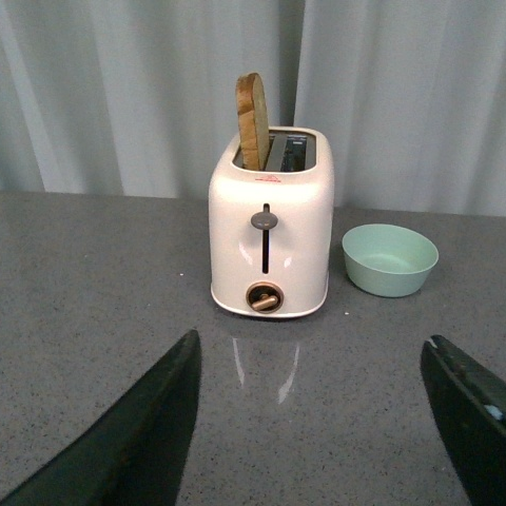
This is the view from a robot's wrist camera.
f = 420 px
Width-wise, the toaster comes in at 120 mm.
The camera is separated from the toaster by 373 mm.
